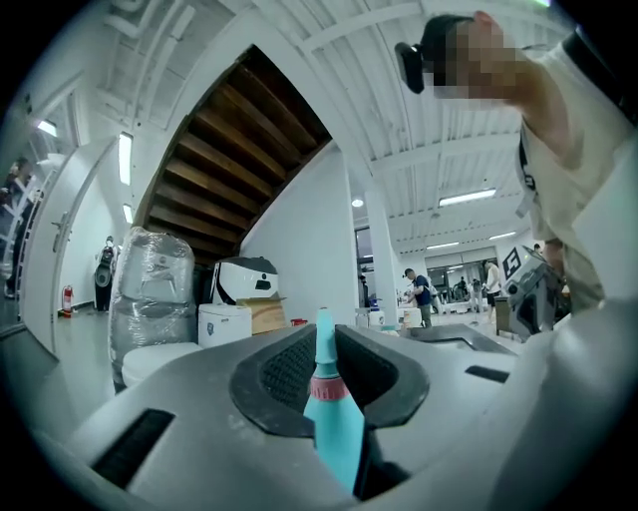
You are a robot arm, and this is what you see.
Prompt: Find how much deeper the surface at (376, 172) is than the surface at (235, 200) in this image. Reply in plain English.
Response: How much farther the surface at (376, 172) is than the surface at (235, 200) from the camera: 0.42 m.

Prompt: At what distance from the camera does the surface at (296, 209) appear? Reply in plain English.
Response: The distance from the camera to the surface at (296, 209) is 1.71 m.

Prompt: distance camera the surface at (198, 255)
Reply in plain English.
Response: The camera is separated from the surface at (198, 255) by 1.79 m.

